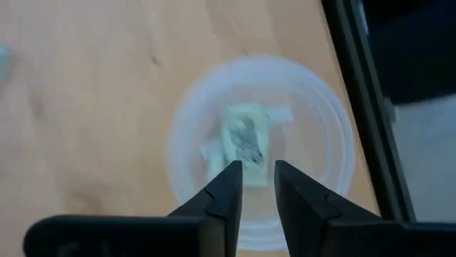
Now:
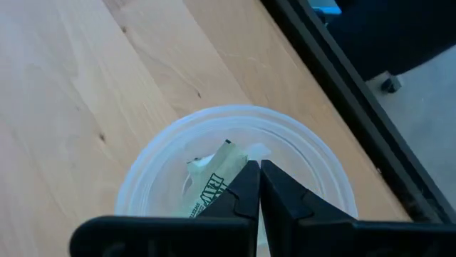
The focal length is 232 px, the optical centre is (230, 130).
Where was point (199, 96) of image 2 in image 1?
[246, 54]
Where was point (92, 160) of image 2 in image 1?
[144, 78]
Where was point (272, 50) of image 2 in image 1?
[315, 36]
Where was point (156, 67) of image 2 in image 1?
[218, 18]
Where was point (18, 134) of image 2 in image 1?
[88, 37]
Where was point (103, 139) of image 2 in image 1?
[158, 64]
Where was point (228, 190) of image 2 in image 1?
on the gripper
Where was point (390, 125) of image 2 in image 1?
[387, 126]
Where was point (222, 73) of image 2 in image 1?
[270, 41]
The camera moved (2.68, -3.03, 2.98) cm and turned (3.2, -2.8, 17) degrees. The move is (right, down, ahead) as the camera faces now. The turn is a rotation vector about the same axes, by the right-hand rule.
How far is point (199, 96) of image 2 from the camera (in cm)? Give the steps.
In image 1: (246, 54)
Lens distortion: small
Without the rotation = (246, 54) rotated by (-3.2, 2.8, -17) degrees = (236, 65)
Parallax in x = 236 - 199 = 37 px
Pixels from centre = 236 - 230 = 6 px
Depth = (focal length * move right - pixels from centre * move ahead) / parallax = (232 * 2.68 - 6 * 2.98) / 37 = (621.76 - 17.88) / 37 = 603.88 / 37 = 16.3 cm
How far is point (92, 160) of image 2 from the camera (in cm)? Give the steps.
In image 1: (144, 78)
Lens distortion: small
Without the rotation = (144, 78) rotated by (-3.2, 2.8, -17) degrees = (148, 117)
Parallax in x = 148 - 92 = 56 px
Pixels from centre = 148 - 230 = -82 px
Depth = (focal length * move right - pixels from centre * move ahead) / parallax = (232 * 2.68 - (-82) * 2.98) / 56 = (621.76 - (-244.36)) / 56 = 866.12 / 56 = 15.5 cm
